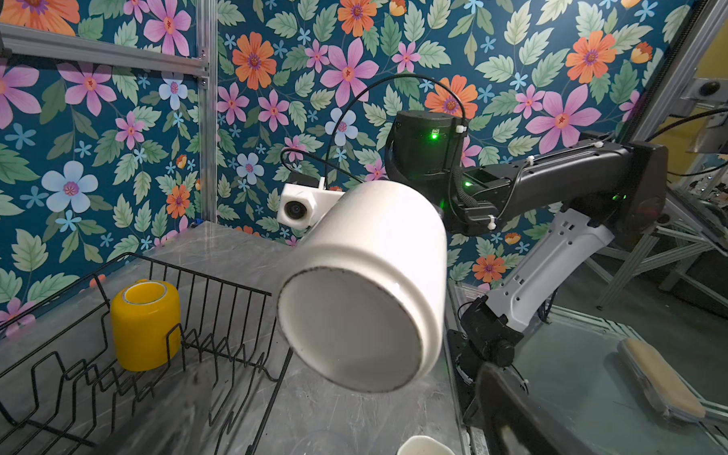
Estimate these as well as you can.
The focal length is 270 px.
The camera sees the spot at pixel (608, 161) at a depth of 35.2 centimetres.
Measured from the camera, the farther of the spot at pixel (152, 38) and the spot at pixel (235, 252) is the spot at pixel (235, 252).
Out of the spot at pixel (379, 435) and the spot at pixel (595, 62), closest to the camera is the spot at pixel (379, 435).
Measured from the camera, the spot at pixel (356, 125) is 70.1 centimetres away.
